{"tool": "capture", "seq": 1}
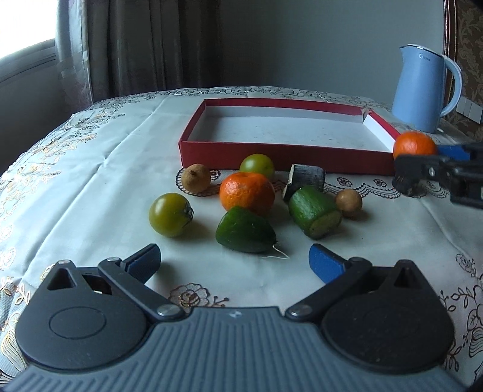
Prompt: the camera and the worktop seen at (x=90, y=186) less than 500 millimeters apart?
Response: yes

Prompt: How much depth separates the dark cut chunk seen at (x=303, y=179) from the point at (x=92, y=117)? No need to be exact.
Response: 262 millimeters

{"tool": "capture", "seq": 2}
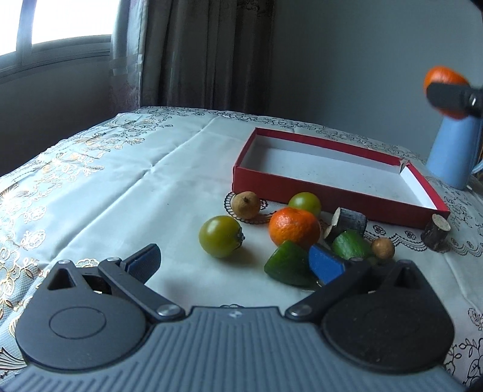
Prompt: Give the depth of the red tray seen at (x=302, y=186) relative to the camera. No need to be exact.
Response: 235 millimeters

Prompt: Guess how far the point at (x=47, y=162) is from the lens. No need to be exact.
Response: 293 millimeters

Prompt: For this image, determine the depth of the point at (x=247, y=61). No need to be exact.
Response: 1101 millimeters

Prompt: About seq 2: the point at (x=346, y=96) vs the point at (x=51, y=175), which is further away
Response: the point at (x=346, y=96)

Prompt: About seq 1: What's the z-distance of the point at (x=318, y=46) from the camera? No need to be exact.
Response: 945 millimeters

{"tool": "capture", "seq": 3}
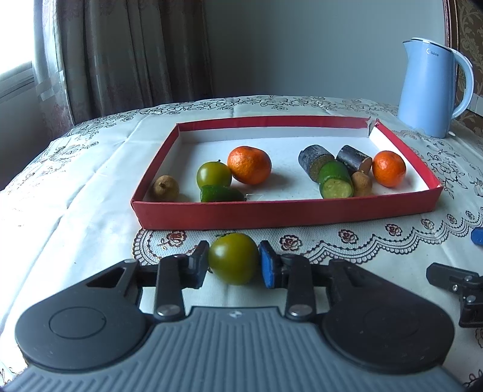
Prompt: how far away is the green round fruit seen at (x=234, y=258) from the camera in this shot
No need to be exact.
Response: 130 millimeters

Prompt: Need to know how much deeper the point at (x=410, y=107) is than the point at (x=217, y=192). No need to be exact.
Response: 205 millimeters

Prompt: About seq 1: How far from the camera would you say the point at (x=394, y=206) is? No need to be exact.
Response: 202 millimeters

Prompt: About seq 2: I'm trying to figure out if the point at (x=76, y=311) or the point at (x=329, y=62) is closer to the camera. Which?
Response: the point at (x=76, y=311)

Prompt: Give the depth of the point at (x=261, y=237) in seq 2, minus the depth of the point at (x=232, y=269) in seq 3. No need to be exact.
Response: 77 millimeters

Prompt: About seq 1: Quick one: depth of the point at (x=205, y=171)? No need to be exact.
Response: 214 millimeters

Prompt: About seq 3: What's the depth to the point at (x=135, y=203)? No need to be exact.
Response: 174 millimeters

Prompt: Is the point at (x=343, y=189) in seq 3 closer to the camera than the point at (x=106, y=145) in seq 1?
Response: yes

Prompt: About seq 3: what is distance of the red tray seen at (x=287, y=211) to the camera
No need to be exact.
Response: 173 millimeters

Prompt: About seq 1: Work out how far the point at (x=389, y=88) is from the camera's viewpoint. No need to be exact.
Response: 895 millimeters

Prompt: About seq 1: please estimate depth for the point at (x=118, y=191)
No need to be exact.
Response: 219 millimeters

